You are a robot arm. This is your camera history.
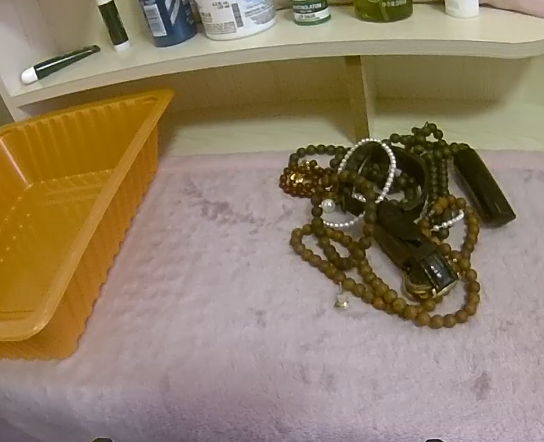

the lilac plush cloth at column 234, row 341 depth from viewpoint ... 27 cm
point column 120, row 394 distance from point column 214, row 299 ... 8 cm
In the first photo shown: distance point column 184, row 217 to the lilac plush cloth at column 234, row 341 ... 13 cm
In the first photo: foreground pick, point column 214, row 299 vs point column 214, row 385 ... point column 214, row 385
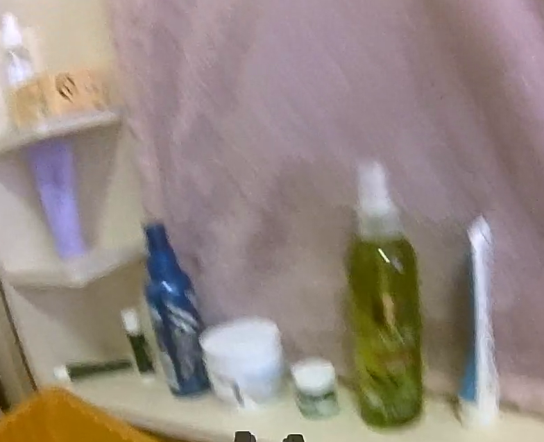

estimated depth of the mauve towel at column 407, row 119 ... 28 cm
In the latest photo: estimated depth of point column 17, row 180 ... 43 cm
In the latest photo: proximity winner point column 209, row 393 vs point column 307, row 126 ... point column 307, row 126
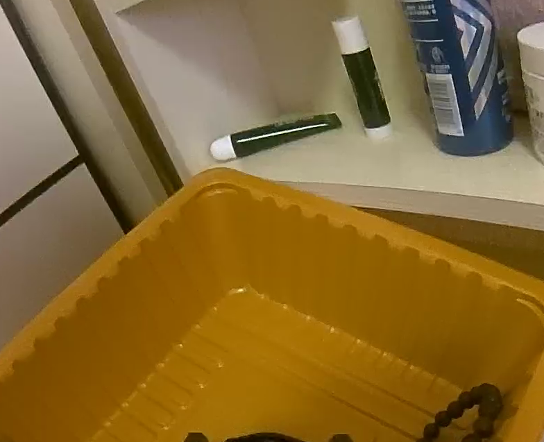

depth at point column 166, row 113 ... 29 cm
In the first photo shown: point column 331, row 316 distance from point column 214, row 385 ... 8 cm
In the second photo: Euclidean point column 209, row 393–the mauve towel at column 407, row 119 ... 28 cm
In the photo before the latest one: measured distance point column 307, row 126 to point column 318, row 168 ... 3 cm
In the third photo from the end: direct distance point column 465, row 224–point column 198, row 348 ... 19 cm
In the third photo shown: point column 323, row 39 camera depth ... 28 cm
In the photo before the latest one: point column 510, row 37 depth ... 23 cm
